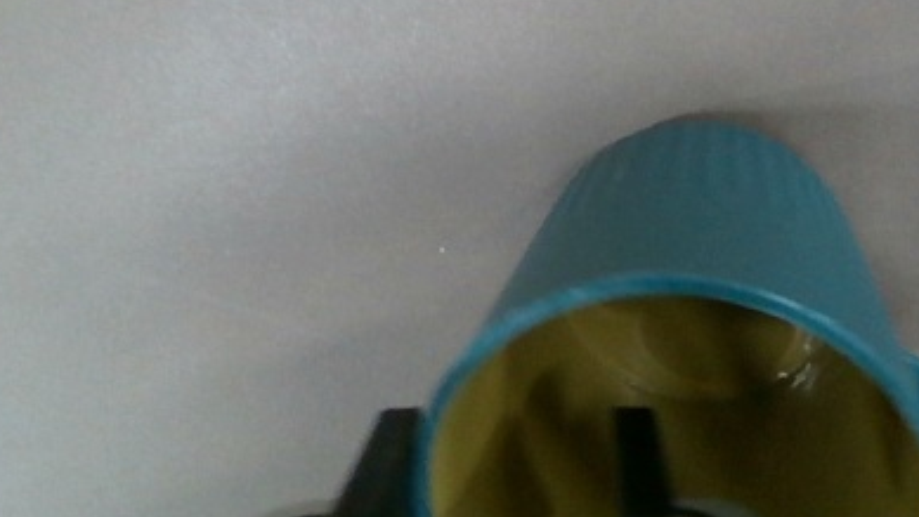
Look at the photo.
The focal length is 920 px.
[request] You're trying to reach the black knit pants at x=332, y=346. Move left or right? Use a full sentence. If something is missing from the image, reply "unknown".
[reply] unknown
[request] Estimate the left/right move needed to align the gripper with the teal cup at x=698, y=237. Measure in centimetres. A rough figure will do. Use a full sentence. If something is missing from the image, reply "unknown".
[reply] The arm's lateral step to align the jaws with the teal cup at x=698, y=237 is 3 cm to the right.
